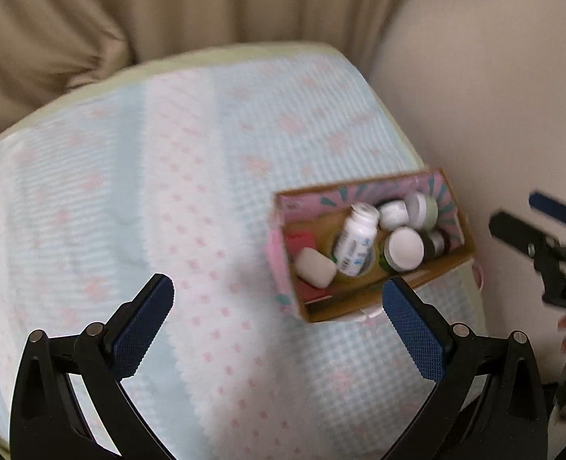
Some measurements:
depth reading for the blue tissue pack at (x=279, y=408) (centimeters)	not in view
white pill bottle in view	yes
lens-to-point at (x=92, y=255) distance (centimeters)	33.7
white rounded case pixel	(x=316, y=269)
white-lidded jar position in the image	(x=403, y=248)
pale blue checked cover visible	yes
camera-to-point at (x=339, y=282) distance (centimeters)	35.9
